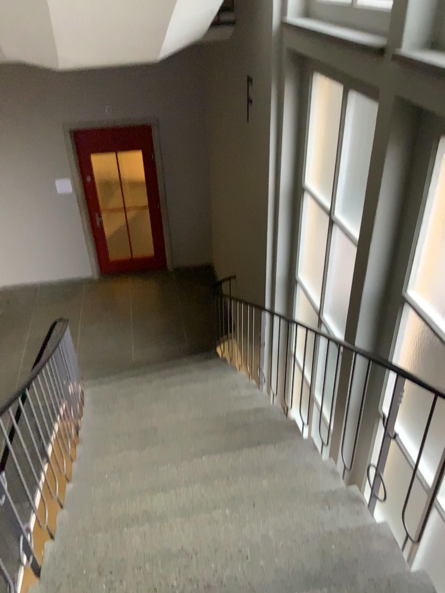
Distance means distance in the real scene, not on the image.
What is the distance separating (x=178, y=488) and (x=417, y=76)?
2404 mm

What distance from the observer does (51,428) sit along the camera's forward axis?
9.44ft

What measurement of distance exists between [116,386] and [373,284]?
286 centimetres

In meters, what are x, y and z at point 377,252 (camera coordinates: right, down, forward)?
(0.83, -0.20, 2.61)

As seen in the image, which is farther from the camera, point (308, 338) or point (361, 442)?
point (308, 338)

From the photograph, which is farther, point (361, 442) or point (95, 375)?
point (95, 375)

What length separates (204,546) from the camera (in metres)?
2.21

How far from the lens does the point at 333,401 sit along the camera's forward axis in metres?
2.94

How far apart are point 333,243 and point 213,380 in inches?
76.9

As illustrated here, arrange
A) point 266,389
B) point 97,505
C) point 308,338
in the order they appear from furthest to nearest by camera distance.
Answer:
point 266,389 > point 308,338 > point 97,505

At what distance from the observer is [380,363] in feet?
8.63

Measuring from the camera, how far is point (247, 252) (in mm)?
4891

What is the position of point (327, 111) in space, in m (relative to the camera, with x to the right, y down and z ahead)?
(0.72, -1.23, 3.38)

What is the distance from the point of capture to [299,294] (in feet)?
15.1

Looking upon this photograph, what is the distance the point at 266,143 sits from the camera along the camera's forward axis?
4.11 metres

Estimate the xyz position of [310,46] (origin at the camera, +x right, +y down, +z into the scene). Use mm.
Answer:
(599, -1641, 3311)

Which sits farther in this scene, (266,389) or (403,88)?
(266,389)

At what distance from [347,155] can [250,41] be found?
57.9 inches

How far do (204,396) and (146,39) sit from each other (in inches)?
113

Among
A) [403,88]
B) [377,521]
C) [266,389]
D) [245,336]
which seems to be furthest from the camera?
[245,336]

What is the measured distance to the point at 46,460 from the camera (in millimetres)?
2684

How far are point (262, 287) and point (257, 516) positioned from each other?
2.65m

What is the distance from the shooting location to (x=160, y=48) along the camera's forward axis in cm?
367
